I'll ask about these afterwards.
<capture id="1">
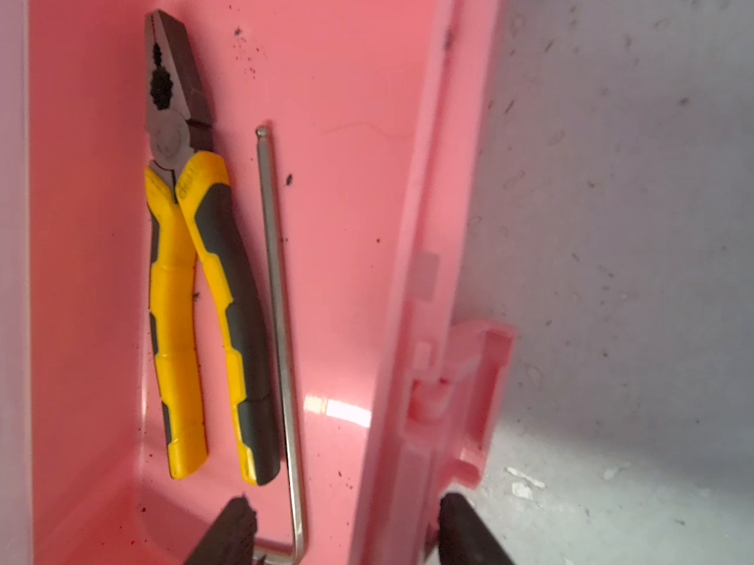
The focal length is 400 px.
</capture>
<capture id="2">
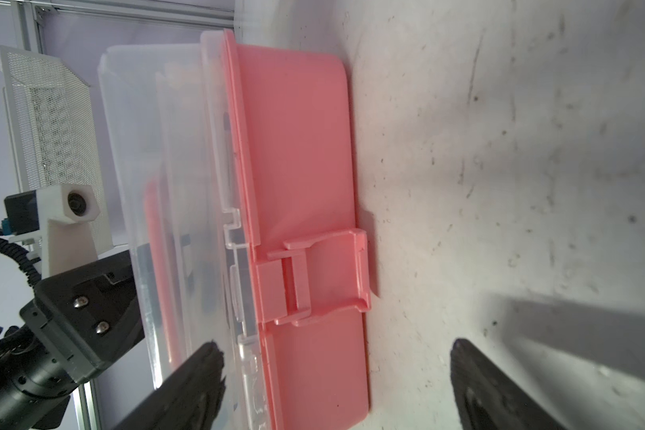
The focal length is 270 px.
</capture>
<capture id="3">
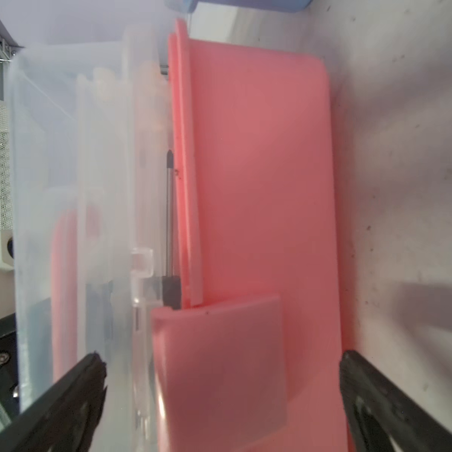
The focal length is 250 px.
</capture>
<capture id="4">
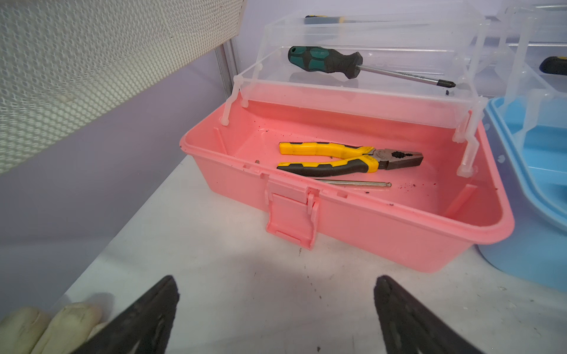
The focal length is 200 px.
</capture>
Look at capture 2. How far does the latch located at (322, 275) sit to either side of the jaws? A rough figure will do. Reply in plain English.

The lateral move that lines the hand up with the latch located at (322, 275) is 7 mm left.

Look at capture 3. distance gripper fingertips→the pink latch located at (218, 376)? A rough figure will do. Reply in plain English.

The pink latch located at (218, 376) sits 6 mm from the gripper's fingertips.

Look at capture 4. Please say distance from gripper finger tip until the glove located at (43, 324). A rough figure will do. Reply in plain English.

From the end effector fingertips to the glove located at (43, 324) it is 205 mm.

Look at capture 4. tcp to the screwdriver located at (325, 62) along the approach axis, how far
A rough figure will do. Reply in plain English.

The axial distance from the jaws to the screwdriver located at (325, 62) is 246 mm.

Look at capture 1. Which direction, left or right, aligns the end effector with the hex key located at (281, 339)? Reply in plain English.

Relative to my fingers, the hex key located at (281, 339) is on my left.

